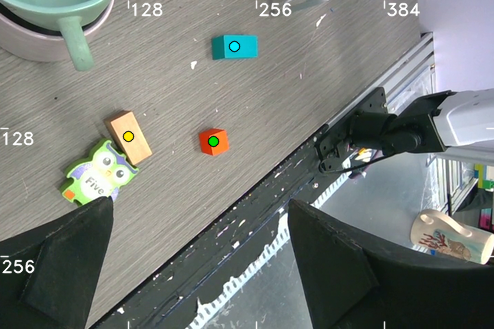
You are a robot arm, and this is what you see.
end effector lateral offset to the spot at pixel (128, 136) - Left: 3in
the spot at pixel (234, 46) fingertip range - 10in
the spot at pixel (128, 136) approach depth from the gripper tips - 5in
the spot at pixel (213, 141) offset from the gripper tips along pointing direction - 7in
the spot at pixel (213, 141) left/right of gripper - Right
